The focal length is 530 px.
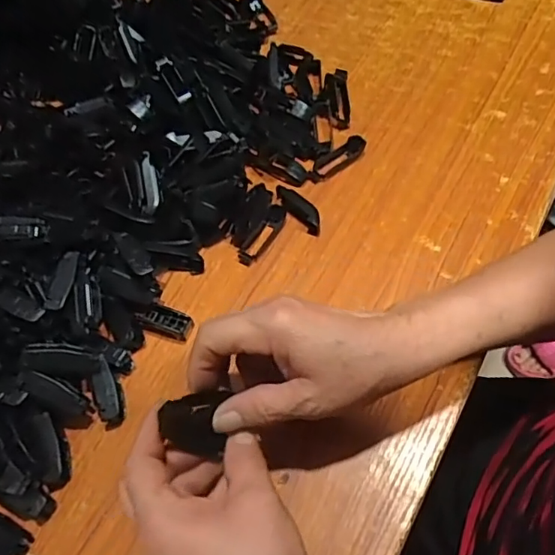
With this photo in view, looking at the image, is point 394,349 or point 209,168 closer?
point 394,349

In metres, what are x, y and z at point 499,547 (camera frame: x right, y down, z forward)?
(0.157, 0.190, 0.351)

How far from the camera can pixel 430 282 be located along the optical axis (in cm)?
40.4

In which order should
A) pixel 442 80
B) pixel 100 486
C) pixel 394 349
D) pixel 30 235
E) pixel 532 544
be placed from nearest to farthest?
pixel 394 349, pixel 532 544, pixel 100 486, pixel 30 235, pixel 442 80

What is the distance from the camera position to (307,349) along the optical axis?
286 mm

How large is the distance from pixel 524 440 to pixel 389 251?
0.187 m

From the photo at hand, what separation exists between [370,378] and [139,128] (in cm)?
32.7

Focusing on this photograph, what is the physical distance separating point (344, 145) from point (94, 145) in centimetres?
22.2

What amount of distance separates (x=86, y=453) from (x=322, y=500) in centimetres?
16.9

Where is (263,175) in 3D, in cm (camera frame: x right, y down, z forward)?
(-1.1, -9.0, 48.4)

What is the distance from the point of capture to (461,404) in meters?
0.354

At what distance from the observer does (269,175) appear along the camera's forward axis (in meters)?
0.480

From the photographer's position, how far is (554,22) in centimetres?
52.1

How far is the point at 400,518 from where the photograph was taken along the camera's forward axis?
0.323 meters

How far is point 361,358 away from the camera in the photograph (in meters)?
0.284

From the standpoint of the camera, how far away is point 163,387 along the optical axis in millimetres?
395

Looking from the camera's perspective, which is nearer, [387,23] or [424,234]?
[424,234]

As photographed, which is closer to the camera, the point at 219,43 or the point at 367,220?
the point at 367,220

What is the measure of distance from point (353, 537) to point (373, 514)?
0.73 inches

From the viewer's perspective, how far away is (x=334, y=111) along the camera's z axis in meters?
0.498

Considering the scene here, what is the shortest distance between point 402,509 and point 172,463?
147 mm

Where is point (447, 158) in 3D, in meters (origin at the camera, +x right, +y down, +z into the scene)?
(0.149, -0.103, 0.462)

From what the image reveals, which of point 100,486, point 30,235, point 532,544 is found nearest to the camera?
point 532,544
